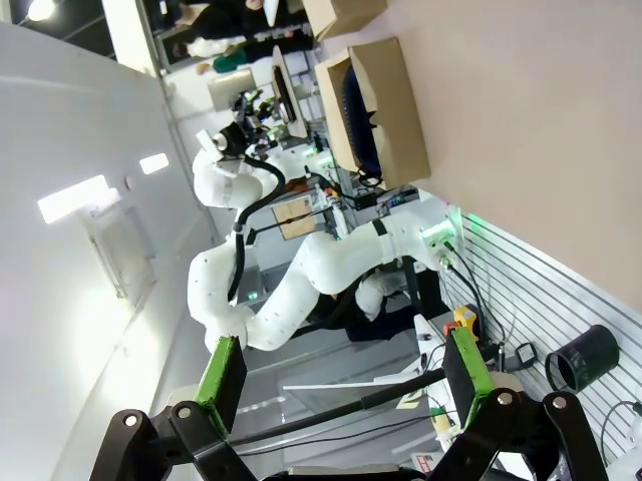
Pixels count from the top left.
Given point (x=101, y=127) and point (x=95, y=184), the farther one from the lens is point (x=101, y=127).
The range from the camera to point (x=141, y=134) is 4.23 m.
The range from the camera to point (x=223, y=18) is 1.93 m.
The camera is separated from point (x=42, y=88) by 2.06 m.
The distance from the camera to point (x=84, y=406) is 1.66 m.
In this image, the depth of point (x=370, y=280) is roughly 2.90 m.
